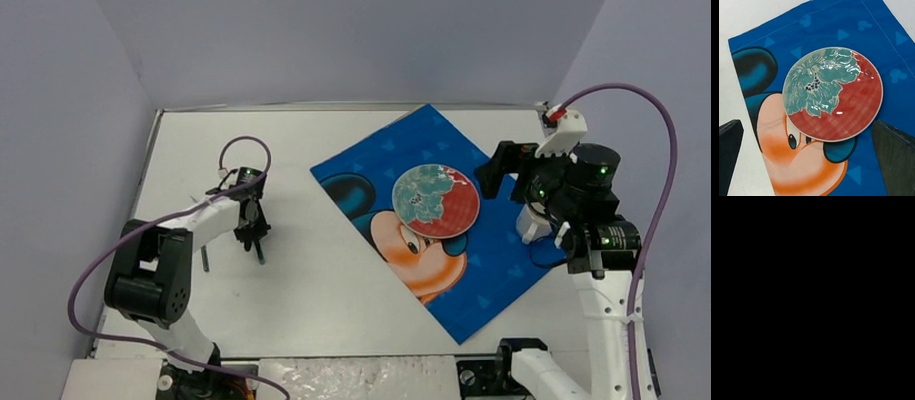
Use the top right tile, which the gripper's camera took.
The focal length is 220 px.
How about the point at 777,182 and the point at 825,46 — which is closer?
the point at 777,182

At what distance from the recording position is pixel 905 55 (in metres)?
0.491

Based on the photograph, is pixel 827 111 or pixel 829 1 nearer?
pixel 827 111

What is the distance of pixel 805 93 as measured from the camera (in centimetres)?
49.1

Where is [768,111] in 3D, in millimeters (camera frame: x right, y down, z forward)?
(-113, 33, 503)

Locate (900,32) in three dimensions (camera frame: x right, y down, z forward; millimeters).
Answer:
(195, -154, 512)

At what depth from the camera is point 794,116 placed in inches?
18.38

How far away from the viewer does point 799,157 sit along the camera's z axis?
45.8 cm

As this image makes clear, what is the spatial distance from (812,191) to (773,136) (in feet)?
0.471

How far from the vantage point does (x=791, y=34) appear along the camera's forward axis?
0.561 metres

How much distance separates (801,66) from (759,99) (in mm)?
129

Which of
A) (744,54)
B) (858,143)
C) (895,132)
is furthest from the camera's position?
(744,54)

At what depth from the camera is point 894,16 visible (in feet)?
1.735

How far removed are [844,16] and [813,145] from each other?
13.03 inches

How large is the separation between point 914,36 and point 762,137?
16.43 inches

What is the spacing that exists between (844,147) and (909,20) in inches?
13.25

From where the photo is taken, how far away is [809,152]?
457mm

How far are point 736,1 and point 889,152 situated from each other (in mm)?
672

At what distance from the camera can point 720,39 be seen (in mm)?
601

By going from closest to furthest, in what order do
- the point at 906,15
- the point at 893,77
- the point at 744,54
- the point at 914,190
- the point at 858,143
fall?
the point at 914,190 < the point at 858,143 < the point at 893,77 < the point at 906,15 < the point at 744,54

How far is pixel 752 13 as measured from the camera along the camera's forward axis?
0.611 metres

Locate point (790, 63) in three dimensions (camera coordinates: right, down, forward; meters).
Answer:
(-0.066, -0.087, 0.534)
